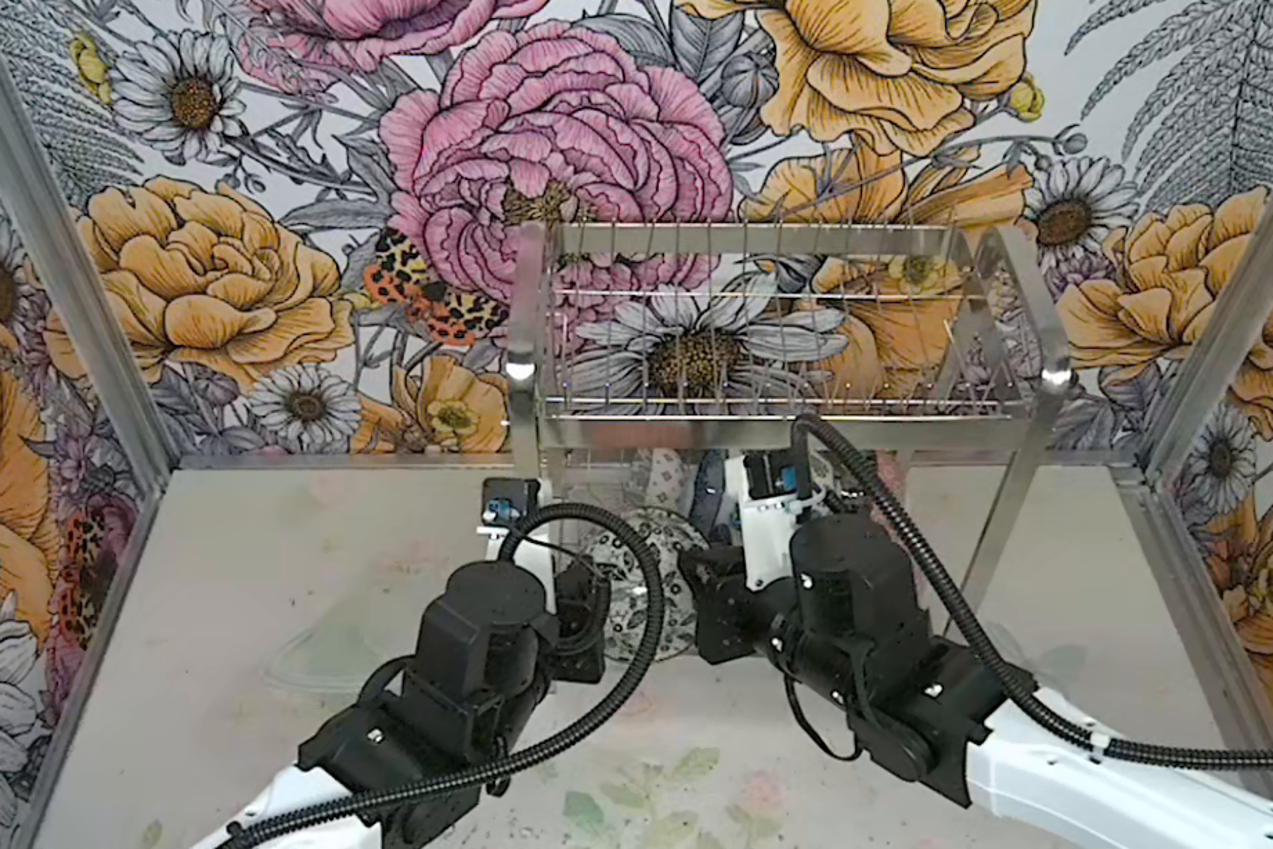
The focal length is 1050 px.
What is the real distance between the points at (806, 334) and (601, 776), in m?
0.524
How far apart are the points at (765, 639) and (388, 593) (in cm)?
53.6
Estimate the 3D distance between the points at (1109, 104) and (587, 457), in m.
0.605
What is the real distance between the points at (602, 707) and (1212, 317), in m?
0.925
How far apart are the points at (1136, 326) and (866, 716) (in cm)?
76.3
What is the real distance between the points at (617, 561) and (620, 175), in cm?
41.1
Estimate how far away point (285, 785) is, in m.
0.537
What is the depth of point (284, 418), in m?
1.219
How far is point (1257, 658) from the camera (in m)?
1.113
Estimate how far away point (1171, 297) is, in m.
1.112
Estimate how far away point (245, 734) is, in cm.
99.9
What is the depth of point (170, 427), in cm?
122.3
